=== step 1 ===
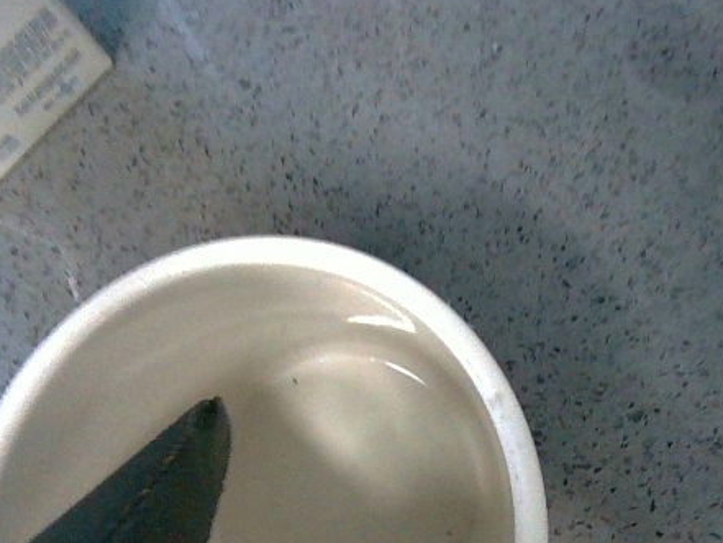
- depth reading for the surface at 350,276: 11.8 cm
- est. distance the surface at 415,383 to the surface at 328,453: 3.3 cm
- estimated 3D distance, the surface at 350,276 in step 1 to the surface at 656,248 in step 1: 12.4 cm
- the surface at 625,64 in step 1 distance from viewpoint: 21.7 cm
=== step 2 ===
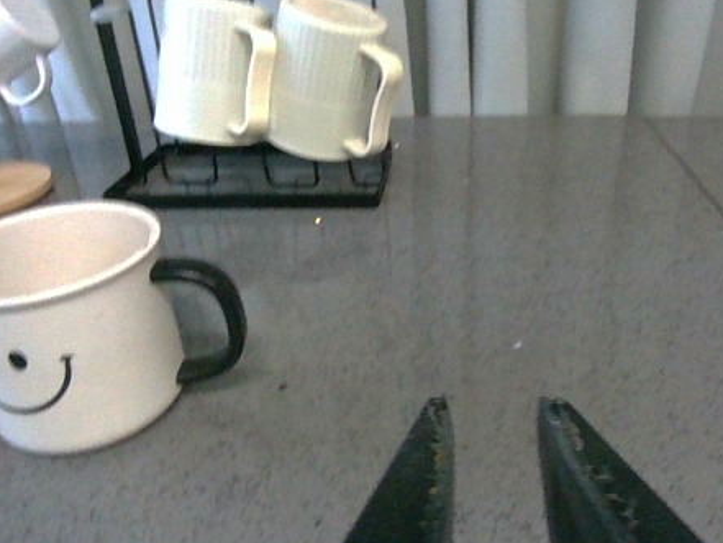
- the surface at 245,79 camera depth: 45.8 cm
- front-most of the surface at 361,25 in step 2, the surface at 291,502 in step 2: the surface at 291,502 in step 2
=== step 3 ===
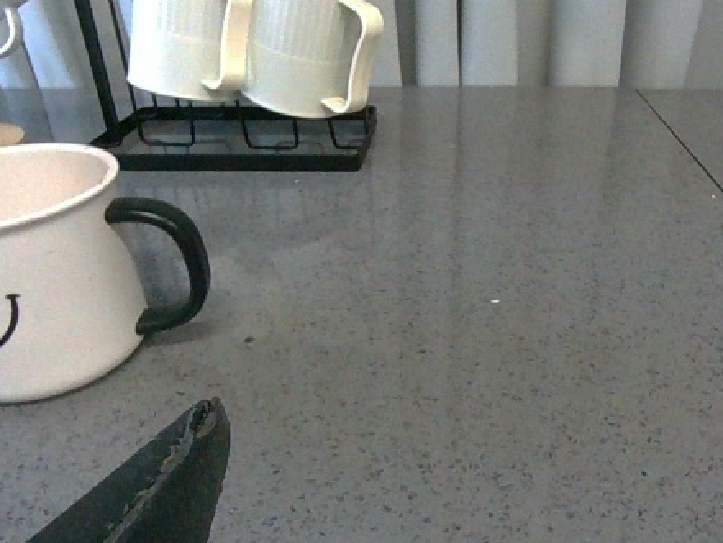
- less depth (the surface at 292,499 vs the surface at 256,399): the surface at 292,499
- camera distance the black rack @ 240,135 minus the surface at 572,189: 12.2 cm
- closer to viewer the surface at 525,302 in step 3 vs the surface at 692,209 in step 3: the surface at 525,302 in step 3
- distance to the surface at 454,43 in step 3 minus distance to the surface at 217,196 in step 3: 22.6 cm
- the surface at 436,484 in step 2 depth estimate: 7.6 cm
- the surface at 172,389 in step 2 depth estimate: 31.6 cm
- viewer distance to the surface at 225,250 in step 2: 45.5 cm
